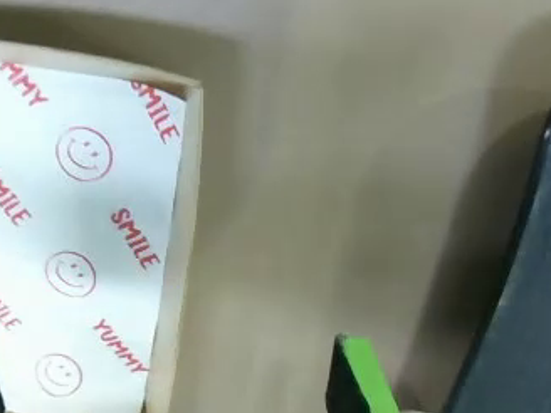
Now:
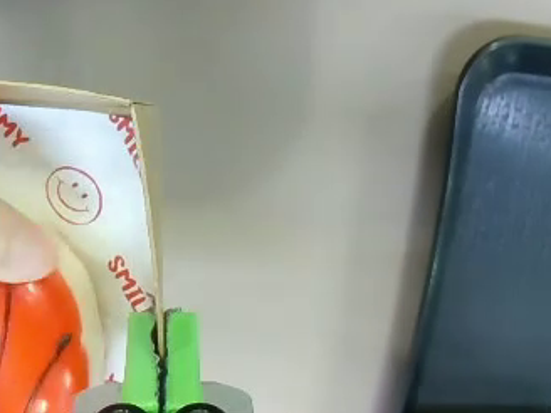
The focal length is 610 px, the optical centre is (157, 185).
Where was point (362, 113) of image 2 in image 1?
[370, 144]
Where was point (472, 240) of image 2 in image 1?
[514, 354]
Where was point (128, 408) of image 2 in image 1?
on the gripper
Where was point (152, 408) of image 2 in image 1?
on the gripper
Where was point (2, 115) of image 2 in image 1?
moved
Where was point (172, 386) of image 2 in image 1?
on the gripper
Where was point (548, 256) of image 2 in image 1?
out of view
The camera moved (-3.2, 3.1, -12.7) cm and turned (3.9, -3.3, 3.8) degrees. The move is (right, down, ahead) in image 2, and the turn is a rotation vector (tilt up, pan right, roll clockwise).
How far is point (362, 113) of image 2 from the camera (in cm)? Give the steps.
In image 1: (370, 144)
Lens distortion: too large to triangulate
Depth ~ 28.6 cm
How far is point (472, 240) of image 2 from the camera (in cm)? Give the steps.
In image 1: (514, 354)
Lens distortion: too large to triangulate
Depth ~ 29.2 cm
